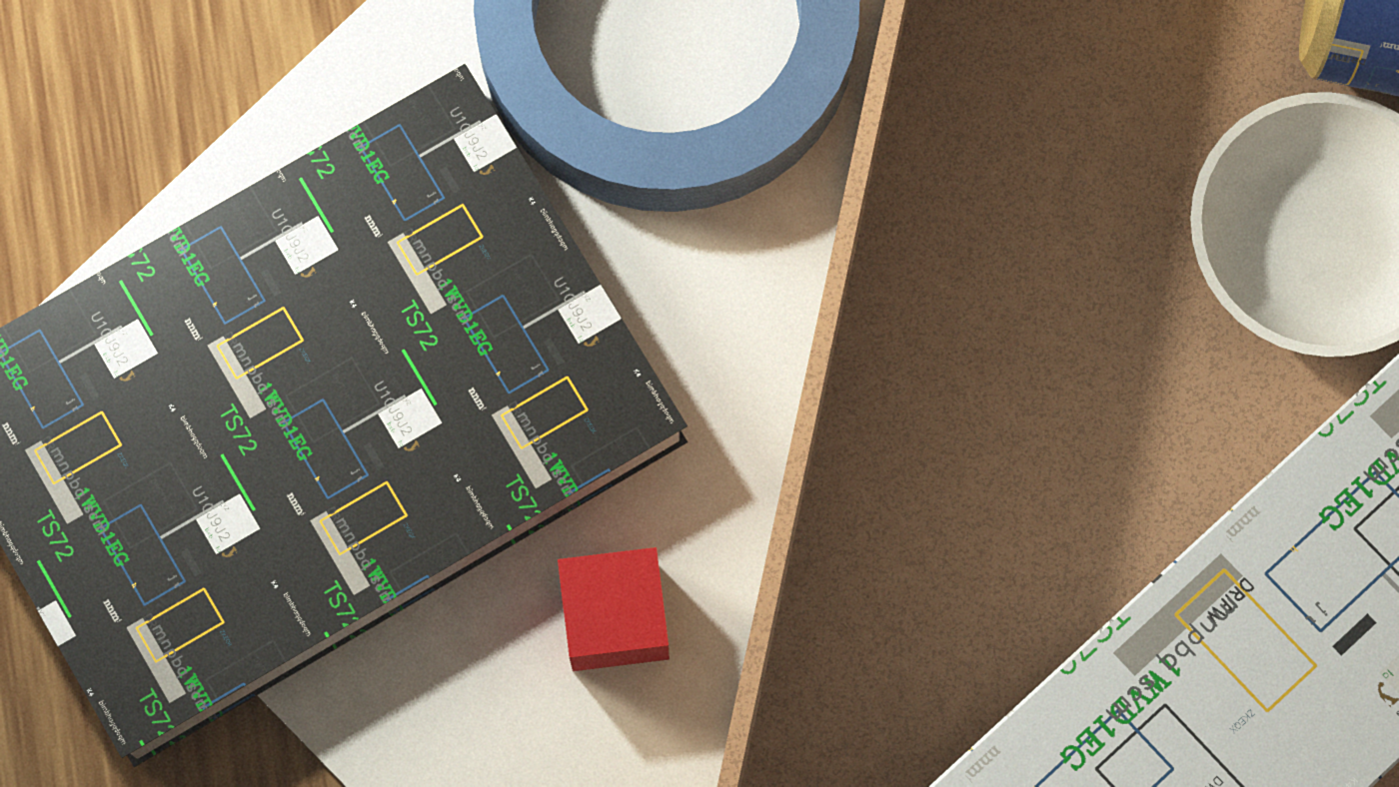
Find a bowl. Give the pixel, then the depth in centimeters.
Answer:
[1305,223], 103.1 centimeters

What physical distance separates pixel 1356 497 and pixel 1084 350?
0.355ft

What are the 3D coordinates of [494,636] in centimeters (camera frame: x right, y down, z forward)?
(-5.7, 6.7, 101.3)

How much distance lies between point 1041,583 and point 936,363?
2.71 inches

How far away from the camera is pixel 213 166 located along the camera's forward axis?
41.02 inches

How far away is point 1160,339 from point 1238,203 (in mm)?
44

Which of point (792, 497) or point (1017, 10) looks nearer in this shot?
point (792, 497)

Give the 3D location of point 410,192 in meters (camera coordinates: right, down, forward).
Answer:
(-0.080, -0.056, 1.017)

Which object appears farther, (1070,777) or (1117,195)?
(1117,195)

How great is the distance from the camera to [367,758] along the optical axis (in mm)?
1005

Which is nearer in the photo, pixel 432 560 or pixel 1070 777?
pixel 1070 777

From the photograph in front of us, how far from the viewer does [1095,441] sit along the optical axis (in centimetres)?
102.1

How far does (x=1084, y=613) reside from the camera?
101.1 cm

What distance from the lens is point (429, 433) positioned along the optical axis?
1002 mm

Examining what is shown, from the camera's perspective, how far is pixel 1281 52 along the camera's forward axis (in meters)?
1.05

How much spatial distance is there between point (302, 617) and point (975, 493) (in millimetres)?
190

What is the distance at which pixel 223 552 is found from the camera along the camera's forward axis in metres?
0.99

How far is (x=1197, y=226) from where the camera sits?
1.01m
